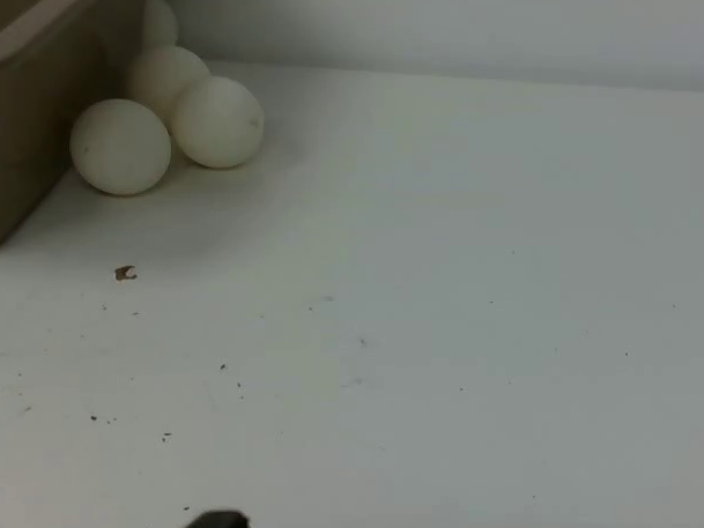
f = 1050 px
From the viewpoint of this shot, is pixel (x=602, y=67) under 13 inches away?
No.

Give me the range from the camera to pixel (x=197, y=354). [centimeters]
It's 40 centimeters away.

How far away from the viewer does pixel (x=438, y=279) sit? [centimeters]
Estimated at 43 centimeters.

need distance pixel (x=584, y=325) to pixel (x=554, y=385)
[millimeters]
About 40 millimeters.

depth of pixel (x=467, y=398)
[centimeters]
Looks like 37 centimeters.

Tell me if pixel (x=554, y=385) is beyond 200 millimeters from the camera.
Yes.

